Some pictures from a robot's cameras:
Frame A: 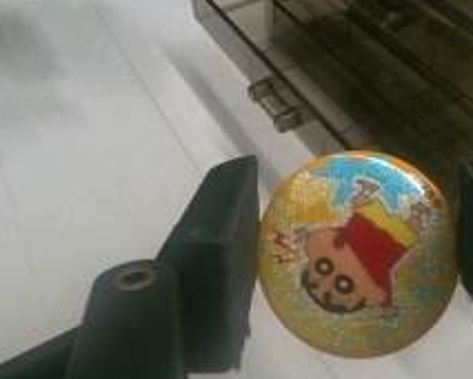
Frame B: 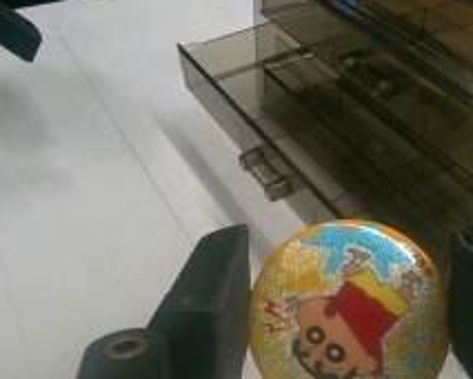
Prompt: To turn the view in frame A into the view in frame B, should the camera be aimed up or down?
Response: up

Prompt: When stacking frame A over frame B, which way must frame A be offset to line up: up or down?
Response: down

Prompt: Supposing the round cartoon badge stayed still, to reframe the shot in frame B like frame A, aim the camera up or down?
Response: down

